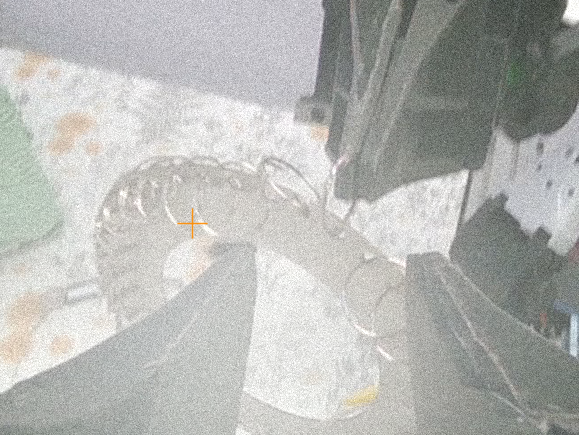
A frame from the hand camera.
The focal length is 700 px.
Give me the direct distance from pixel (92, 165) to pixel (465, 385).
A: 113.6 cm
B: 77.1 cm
B
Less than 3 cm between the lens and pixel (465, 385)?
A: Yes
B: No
B
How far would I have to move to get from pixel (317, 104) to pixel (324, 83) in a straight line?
0.9 cm
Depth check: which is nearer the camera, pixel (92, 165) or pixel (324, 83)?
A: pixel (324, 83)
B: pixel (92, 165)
A
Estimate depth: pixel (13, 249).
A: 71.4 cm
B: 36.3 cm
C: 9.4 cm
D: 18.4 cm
A
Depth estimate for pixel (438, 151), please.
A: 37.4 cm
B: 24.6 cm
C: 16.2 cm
B
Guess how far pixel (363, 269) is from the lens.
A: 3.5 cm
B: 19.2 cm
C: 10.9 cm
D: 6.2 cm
B
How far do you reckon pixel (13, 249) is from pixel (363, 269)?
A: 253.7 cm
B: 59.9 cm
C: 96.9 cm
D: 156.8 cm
B
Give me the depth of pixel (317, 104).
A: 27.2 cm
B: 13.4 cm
A
